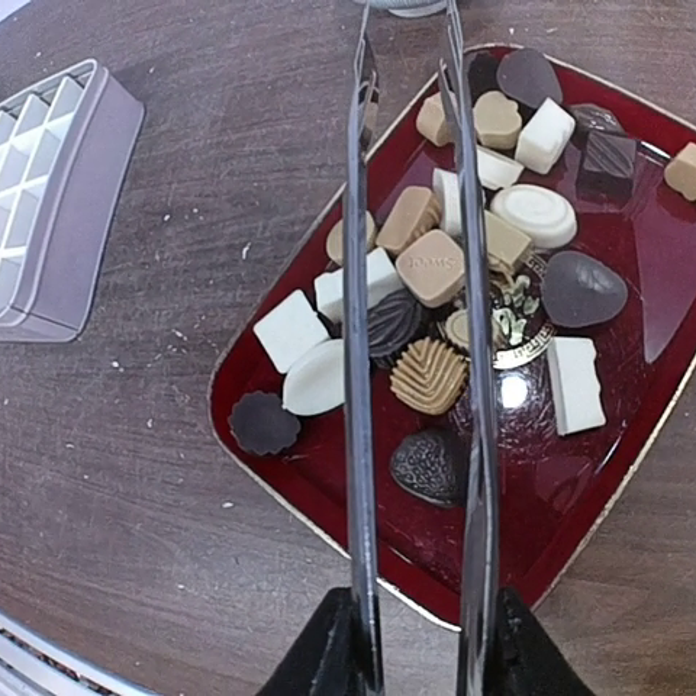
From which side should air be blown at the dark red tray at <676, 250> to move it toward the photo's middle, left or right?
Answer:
right
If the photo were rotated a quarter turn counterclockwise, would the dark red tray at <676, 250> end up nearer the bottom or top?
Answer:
top
